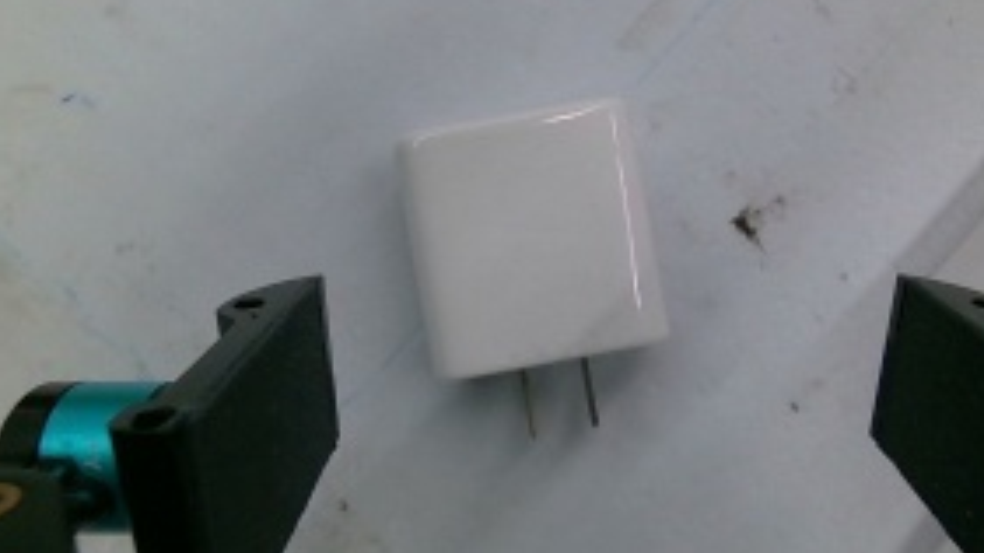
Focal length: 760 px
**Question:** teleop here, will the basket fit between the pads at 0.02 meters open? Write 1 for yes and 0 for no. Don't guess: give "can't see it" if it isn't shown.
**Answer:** can't see it

